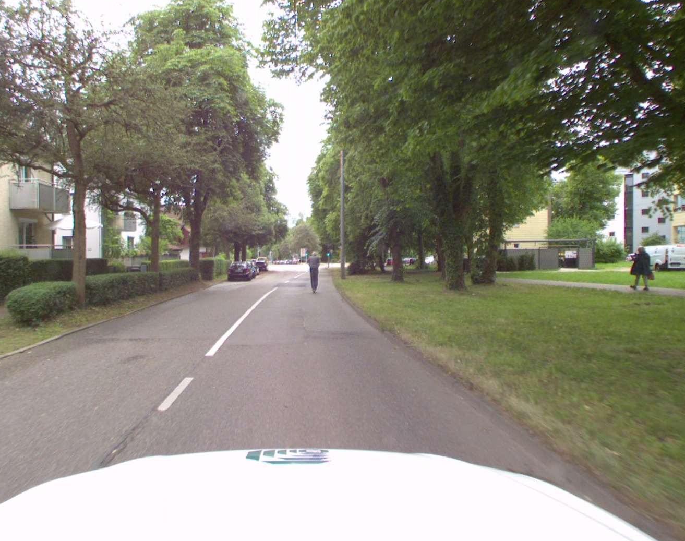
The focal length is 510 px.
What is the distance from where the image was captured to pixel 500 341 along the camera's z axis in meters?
9.05

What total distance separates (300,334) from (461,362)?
427 centimetres

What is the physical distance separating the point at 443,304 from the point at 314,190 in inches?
1459

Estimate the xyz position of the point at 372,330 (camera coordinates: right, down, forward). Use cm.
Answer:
(58, 128, 1123)

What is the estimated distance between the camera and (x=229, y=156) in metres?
28.1

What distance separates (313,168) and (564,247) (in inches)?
1109

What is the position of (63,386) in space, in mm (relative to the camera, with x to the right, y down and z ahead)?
(-3483, 1427, 5924)

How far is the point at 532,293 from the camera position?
1988 centimetres

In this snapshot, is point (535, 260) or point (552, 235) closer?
point (535, 260)

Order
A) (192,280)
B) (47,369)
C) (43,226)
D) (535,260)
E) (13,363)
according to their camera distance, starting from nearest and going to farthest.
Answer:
(47,369) → (13,363) → (43,226) → (192,280) → (535,260)

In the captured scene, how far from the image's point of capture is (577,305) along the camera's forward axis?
51.2 ft

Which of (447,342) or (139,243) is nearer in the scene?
(447,342)

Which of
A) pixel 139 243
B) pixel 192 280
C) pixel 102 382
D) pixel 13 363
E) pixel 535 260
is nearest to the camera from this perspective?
pixel 102 382

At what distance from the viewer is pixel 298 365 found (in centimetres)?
737

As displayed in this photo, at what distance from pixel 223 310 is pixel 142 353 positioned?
23.4ft

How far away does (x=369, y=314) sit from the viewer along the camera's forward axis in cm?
1332

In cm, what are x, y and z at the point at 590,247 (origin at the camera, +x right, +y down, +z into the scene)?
(2490, -246, 5562)

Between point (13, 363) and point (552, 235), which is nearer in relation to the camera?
point (13, 363)

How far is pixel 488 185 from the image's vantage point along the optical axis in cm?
2643

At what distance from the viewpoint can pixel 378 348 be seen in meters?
8.97

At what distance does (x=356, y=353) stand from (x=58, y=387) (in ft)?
14.8

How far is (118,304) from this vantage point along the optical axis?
1536 centimetres

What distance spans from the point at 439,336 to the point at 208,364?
161 inches
